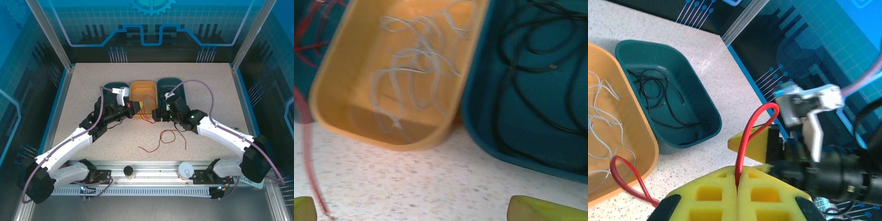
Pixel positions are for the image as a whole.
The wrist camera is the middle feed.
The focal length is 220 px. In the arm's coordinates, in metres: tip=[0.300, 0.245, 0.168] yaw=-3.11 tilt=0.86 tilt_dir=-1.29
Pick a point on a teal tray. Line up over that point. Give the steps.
Teal tray: at (481, 111)
Spot straight below the gripper: (452, 209)
Gap right in the image ≈ 0.040 m
Gap up in the image ≈ 0.103 m
Image right, in the arm's axes = (cos(yaw), sin(yaw)) = (cos(-3.11), sin(-3.11)) = (-1.000, -0.032)
Image up, in the arm's axes = (-sin(yaw), cos(yaw)) = (0.032, -1.000)
Move = gap right * image right + gap up * image up = 0.040 * (-1.000, -0.032) + 0.103 * (0.032, -1.000) = (-0.037, -0.104) m
New position = tip + move = (0.300, 0.245) + (-0.037, -0.104) = (0.263, 0.141) m
Length of the move = sqrt((-0.037)^2 + (-0.104)^2) = 0.110 m
Already lined up (within 0.02 m)? 0.110 >= 0.02, so no
